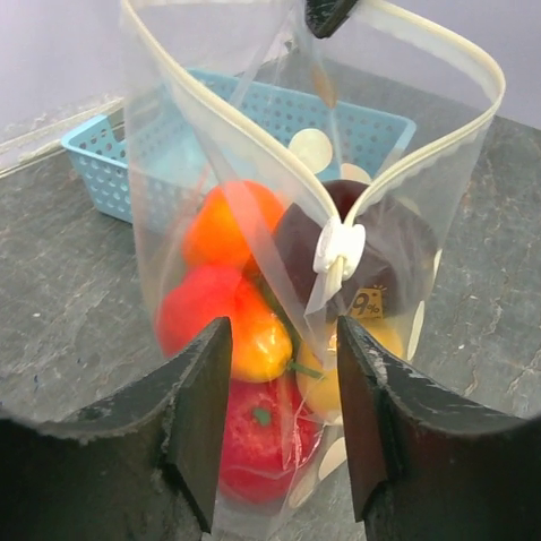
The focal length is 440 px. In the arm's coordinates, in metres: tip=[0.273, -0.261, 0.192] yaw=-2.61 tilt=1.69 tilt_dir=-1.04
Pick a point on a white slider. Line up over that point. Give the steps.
White slider: at (337, 249)
Going straight down, the gripper lands at: (287, 502)
Offset right in the picture ≈ 0.017 m
Offset up in the picture ≈ 0.006 m
Picture right, in the arm's axes = (cos(yaw), sin(yaw)) = (cos(-2.61), sin(-2.61)) = (-0.862, -0.507)
Picture up, in the arm's axes = (-sin(yaw), cos(yaw)) = (0.507, -0.862)
Move = offset right * picture right + offset up * picture up = 0.017 * (-0.862, -0.507) + 0.006 * (0.507, -0.862) = (-0.012, -0.014) m
New position = tip + move = (0.273, -0.261) + (-0.012, -0.014) = (0.261, -0.275) m
Length of the move = sqrt((-0.012)^2 + (-0.014)^2) = 0.018 m
Already lined up (within 0.02 m)? 0.018 < 0.02, so yes
